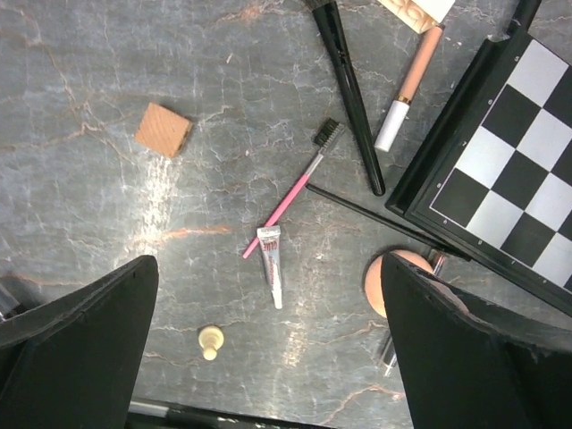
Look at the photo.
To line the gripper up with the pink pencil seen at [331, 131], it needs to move 50 mm to the right.
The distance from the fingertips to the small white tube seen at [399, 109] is 210 mm.
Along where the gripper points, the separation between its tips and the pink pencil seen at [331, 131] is 166 mm.
